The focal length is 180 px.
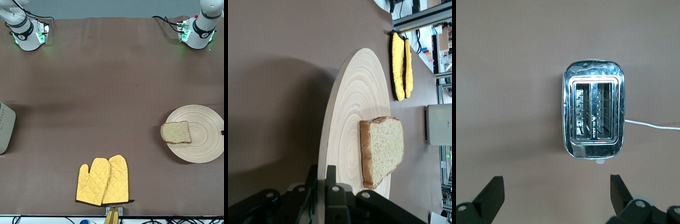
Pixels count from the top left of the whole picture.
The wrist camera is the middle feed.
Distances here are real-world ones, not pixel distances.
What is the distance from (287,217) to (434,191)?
4.794 ft

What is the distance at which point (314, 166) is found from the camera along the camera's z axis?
0.522ft

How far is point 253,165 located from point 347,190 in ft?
0.39

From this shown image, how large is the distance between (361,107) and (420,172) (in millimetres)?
822

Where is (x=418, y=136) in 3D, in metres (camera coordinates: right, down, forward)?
(0.398, 0.124, 0.926)

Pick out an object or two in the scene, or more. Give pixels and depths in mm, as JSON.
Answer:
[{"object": "toast", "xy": [383, 149], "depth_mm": 312}]

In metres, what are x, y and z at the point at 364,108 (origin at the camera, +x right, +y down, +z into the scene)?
(0.038, -0.006, 0.287)

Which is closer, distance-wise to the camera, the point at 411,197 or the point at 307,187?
the point at 307,187

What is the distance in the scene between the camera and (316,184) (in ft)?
0.46

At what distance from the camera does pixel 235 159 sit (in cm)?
17.9

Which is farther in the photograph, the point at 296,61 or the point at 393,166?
the point at 393,166

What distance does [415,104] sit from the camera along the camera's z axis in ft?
3.00

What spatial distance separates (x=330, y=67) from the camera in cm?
32.7

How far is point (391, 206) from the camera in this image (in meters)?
0.10

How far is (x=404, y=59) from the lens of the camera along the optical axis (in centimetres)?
68.6

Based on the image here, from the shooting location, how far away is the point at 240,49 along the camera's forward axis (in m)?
0.19

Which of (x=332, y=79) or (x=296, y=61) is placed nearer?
(x=296, y=61)

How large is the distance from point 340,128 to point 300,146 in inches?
3.01
